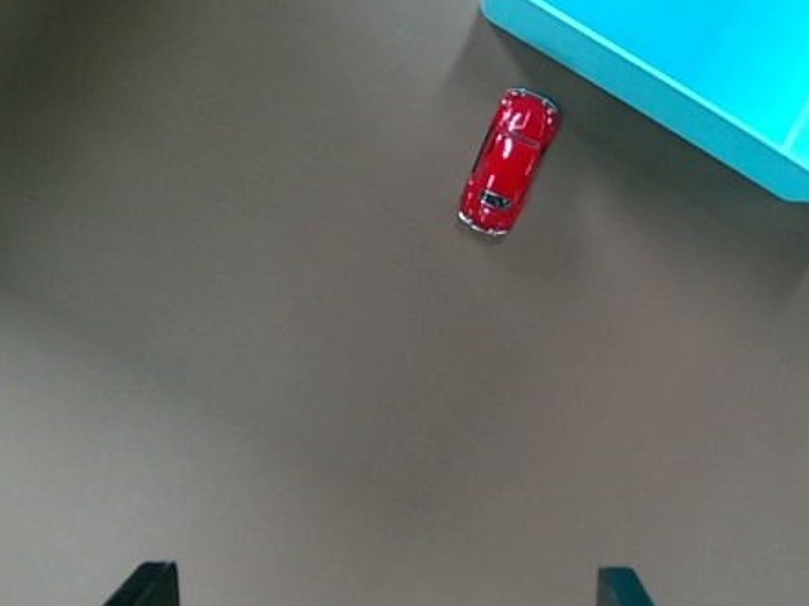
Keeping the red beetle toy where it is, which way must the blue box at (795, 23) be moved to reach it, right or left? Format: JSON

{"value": "left"}

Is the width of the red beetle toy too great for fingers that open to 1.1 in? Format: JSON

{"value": true}

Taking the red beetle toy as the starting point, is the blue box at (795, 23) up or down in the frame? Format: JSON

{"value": "up"}

